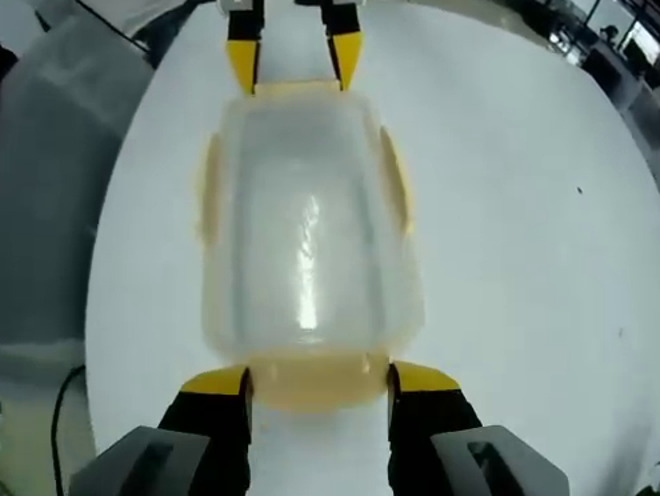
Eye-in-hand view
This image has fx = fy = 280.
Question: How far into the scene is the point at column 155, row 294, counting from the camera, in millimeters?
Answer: Depth: 196 millimeters.

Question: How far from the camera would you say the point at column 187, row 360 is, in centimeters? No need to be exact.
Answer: The camera is 18 centimeters from the point at column 187, row 360.

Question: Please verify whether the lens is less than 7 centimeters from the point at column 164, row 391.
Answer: no

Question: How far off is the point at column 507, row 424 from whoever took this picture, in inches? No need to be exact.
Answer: Roughly 7 inches from the viewpoint.

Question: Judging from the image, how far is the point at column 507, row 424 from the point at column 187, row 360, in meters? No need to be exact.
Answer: That's roughly 0.28 meters.

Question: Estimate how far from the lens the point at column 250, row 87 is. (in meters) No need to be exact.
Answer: Approximately 0.17 meters.

